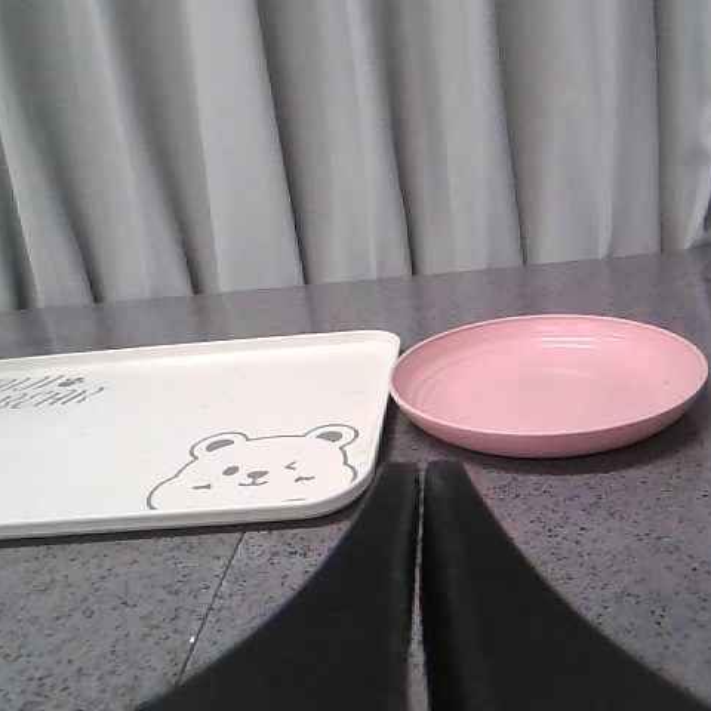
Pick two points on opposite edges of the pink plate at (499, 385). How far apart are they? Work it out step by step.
Actual size ≈ 18.7 cm
Endpoints: (391, 385), (701, 385)
Apparent size = 701 − 391 = 310 px
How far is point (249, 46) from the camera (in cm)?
77.0
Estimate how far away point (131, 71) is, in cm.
78.7
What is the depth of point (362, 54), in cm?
77.0
